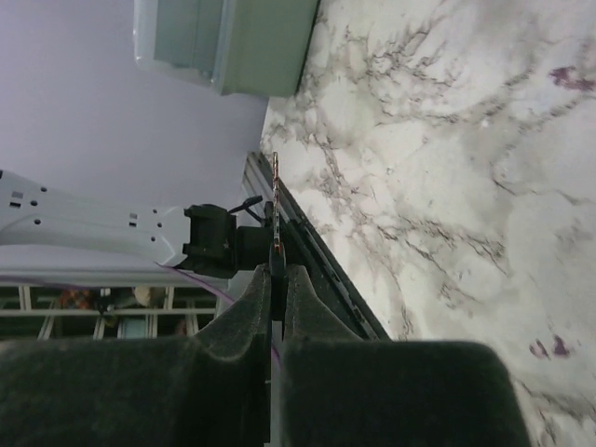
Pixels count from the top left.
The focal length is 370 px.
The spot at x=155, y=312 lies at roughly 2.532 m from the camera.
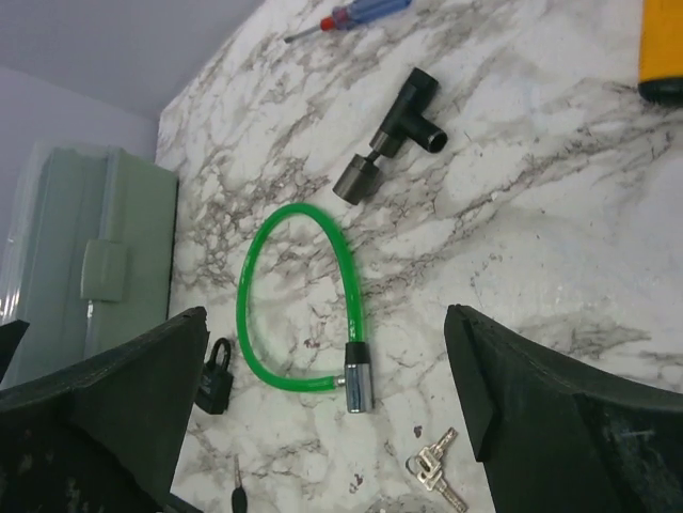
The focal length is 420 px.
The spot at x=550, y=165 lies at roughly 0.279 m from the camera.
